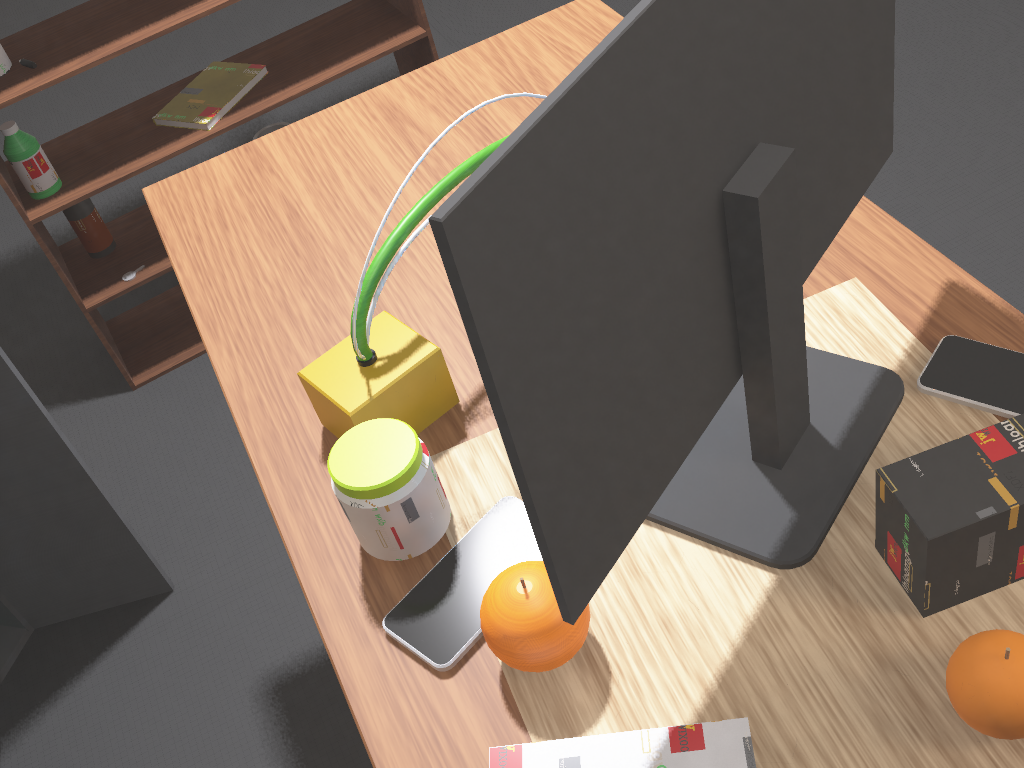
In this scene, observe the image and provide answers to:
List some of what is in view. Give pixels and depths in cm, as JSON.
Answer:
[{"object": "monitor", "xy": [679, 282], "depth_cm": 73.5}]

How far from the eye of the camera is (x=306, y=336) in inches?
46.62

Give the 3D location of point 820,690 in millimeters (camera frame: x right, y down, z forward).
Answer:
(211, 210, 793)

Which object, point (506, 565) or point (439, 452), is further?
point (439, 452)

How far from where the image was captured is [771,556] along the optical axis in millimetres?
865

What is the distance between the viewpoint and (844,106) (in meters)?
0.89

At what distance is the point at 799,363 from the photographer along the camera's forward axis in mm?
885

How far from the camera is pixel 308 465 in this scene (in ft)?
3.46

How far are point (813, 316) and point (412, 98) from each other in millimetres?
658

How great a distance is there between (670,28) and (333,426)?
0.54m

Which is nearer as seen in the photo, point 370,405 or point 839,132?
point 839,132

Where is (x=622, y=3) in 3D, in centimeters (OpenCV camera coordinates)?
(29.8, -102.8, 312.6)

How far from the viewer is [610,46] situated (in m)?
0.59

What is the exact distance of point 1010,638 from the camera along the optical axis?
72.6 centimetres

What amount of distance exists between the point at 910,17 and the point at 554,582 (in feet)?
8.10

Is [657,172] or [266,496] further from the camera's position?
[266,496]

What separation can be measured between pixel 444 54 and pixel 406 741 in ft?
8.47

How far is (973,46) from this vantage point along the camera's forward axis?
263.2 centimetres
